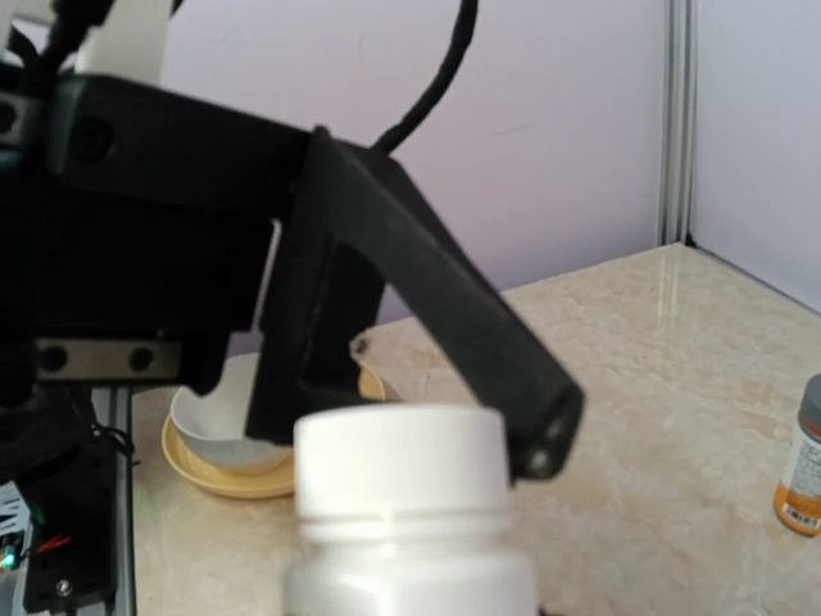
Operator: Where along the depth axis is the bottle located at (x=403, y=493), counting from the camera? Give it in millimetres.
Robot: 72 mm
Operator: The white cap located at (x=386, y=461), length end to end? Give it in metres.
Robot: 0.026 m
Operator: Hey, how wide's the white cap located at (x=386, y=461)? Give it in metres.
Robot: 0.013 m
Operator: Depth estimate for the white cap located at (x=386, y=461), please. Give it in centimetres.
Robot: 7.3 cm
